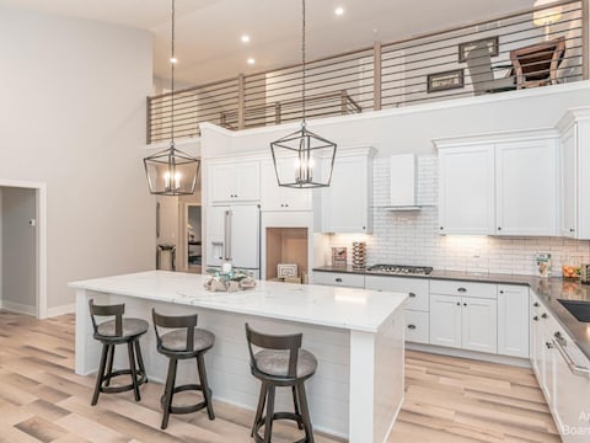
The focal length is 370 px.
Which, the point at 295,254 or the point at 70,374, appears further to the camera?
the point at 295,254

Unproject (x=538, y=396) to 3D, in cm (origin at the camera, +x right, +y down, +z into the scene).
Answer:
(213, 153, 326)

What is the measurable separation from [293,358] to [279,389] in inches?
30.9

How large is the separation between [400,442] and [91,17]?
7.60m

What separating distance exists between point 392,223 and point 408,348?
162 cm

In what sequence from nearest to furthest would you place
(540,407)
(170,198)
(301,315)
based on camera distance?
1. (301,315)
2. (540,407)
3. (170,198)

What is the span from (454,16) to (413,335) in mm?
5762

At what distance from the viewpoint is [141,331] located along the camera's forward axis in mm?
3226

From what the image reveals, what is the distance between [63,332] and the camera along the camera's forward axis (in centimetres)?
520

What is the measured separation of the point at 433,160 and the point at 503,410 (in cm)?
292

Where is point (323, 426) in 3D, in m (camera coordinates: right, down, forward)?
(0.21, 1.51, 2.75)

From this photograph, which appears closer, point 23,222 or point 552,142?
point 552,142

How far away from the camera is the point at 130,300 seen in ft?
12.3

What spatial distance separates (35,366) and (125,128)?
14.8 ft

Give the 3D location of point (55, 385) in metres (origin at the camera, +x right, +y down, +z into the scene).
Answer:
(-2.25, 1.54, 3.50)

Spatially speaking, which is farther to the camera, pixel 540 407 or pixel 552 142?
pixel 552 142

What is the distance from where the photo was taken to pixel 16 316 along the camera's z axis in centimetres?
606

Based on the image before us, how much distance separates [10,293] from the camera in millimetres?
6520

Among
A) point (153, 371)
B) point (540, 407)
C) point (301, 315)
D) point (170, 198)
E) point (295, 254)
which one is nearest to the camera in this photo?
point (301, 315)

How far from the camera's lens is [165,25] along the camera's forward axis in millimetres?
7157

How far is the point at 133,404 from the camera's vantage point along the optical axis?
3146 millimetres

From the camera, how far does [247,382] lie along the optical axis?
3.07 m

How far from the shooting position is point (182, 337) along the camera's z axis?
9.52 ft
